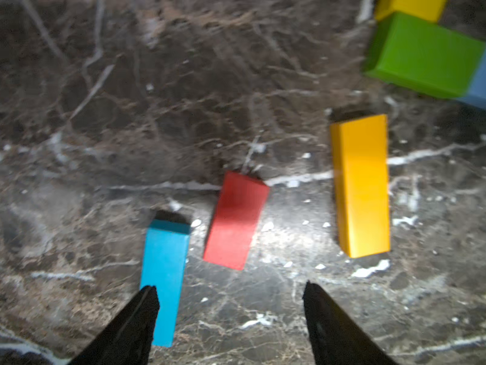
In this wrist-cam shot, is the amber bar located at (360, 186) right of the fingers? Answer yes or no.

yes

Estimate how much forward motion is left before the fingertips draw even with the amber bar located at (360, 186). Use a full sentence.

The gripper's remaining advance to be level with the amber bar located at (360, 186) is 5.6cm.

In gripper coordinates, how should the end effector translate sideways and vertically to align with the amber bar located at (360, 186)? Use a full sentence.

To line the gripper up with the amber bar located at (360, 186) in its own frame, it should move 8.8cm right and 2.2cm up.

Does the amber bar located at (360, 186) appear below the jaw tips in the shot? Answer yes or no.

No.

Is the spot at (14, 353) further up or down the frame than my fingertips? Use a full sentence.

The spot at (14, 353) is further down in the frame.

